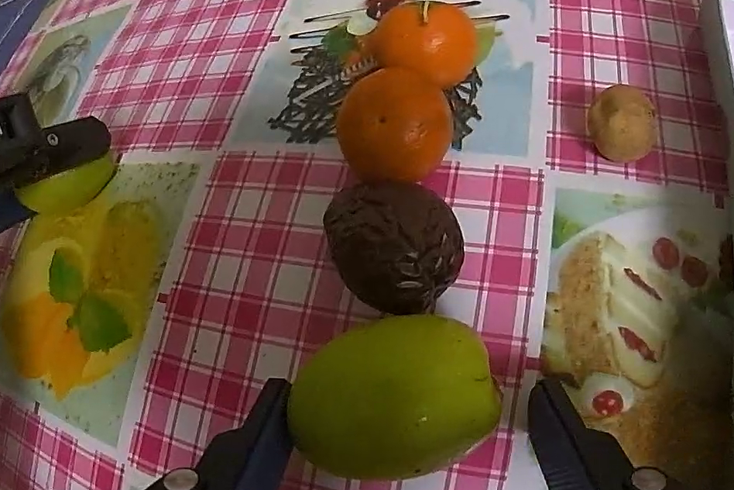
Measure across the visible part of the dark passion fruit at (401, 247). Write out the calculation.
Physical size ≈ 3.7 cm
Edge pixels: (328, 247), (464, 247)
Size in pixels = 464 - 328 = 136 px
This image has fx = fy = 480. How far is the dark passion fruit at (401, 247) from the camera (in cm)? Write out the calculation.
Depth = focal length * physical size / size in pixels = 480 * 3.7 / 136 = 13.1 cm
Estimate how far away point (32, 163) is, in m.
0.132
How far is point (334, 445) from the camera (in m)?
0.101
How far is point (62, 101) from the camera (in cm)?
22.1
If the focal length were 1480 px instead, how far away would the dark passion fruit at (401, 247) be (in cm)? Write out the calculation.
Depth = focal length * physical size / size in pixels = 1480 * 3.7 / 136 = 40.3 cm
